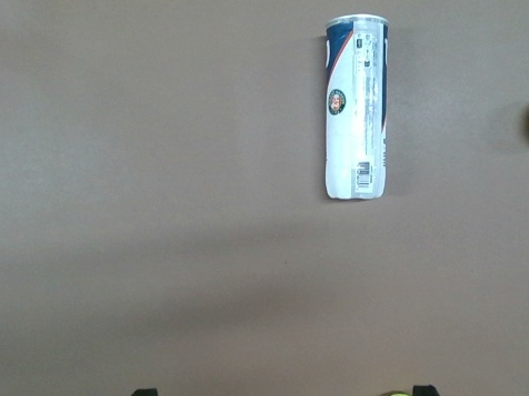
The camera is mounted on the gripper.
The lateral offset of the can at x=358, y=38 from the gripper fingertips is 6.4 centimetres right.
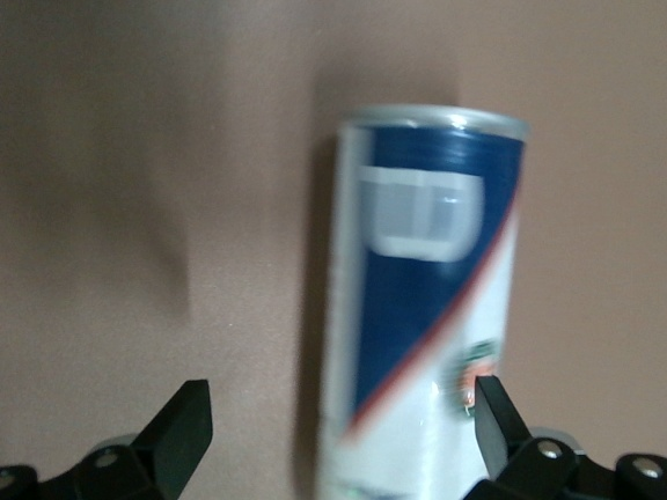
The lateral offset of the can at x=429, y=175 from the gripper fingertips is 3.1 centimetres right.
